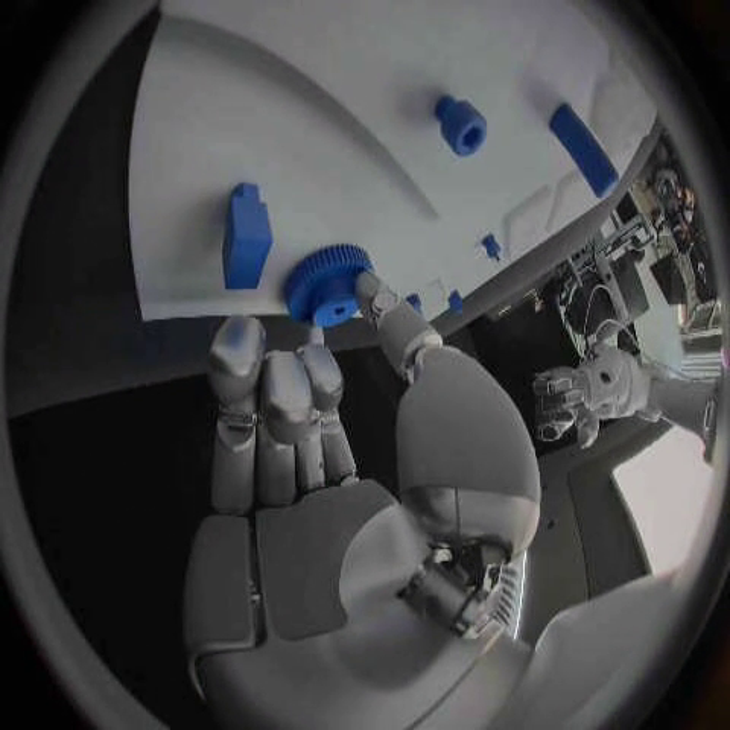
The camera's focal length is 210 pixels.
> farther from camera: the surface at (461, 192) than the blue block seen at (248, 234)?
yep
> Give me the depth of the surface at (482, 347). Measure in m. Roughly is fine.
2.72 m from the camera.
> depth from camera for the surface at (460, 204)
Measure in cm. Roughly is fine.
Approximately 10 cm.
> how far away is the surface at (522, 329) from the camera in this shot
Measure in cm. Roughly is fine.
About 225 cm.
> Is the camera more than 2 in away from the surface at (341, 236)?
yep
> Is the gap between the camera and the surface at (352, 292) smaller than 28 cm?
yep
